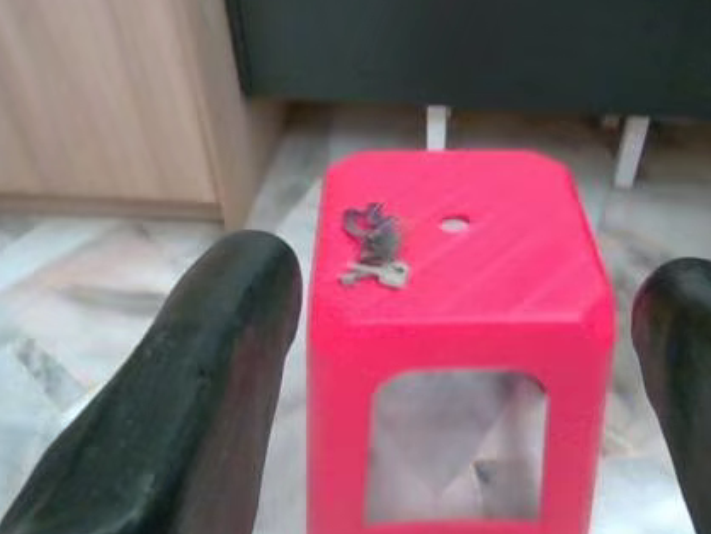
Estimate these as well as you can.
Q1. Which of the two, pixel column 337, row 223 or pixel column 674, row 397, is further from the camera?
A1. pixel column 337, row 223

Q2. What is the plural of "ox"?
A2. Oxen

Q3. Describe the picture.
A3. A bunch of keys lies on a bright pinkish-red plastic stool on a marble-patterned floor, with two dark gripper fingers on either side.

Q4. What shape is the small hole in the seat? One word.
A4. Round

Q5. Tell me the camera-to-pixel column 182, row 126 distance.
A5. 115.2 centimeters

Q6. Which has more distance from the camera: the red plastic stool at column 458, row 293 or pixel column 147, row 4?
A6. pixel column 147, row 4

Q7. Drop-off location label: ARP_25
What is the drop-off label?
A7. The drop-off label is ARP_25.

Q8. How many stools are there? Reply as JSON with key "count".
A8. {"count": 1}

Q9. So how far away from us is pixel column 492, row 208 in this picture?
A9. 65.6 centimeters

